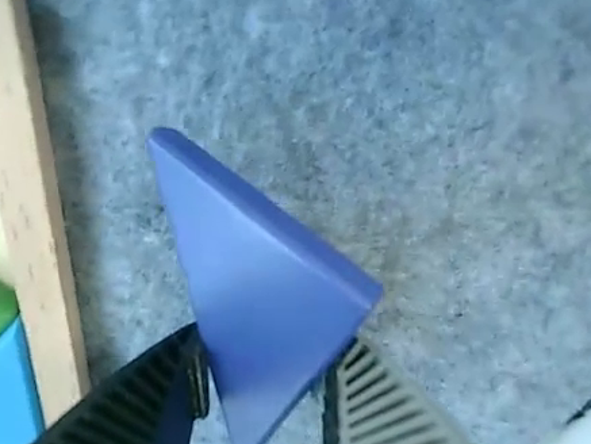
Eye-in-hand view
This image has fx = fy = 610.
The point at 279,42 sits 109mm from the camera.
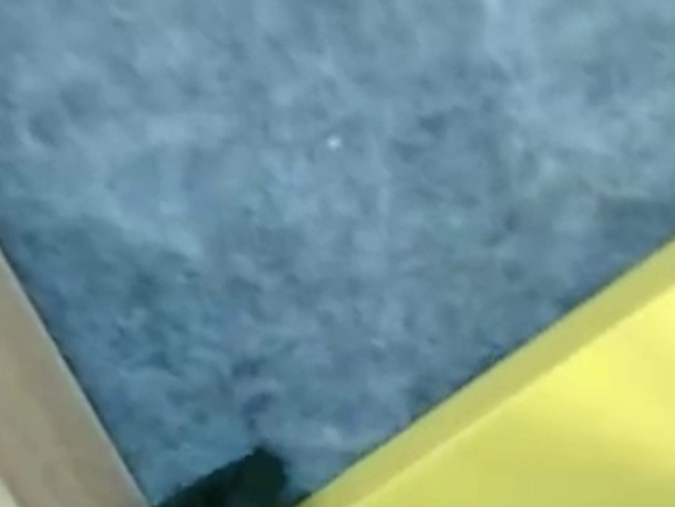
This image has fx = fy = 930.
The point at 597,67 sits 94mm from the camera.
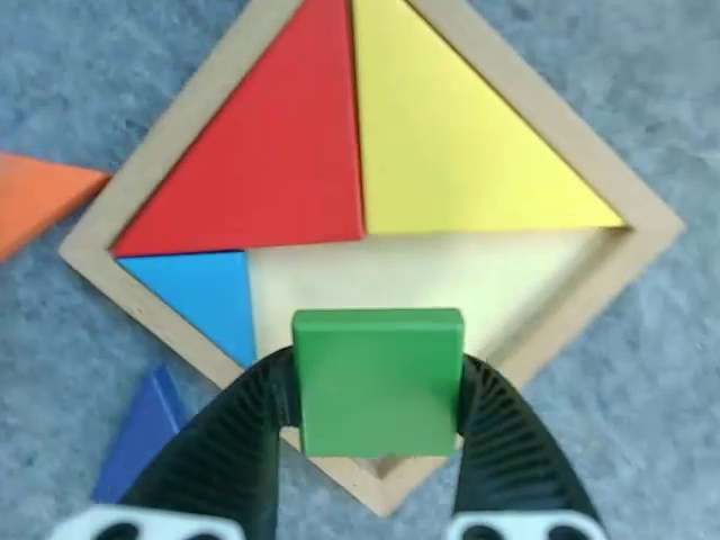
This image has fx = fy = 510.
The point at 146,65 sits 136mm from the camera.
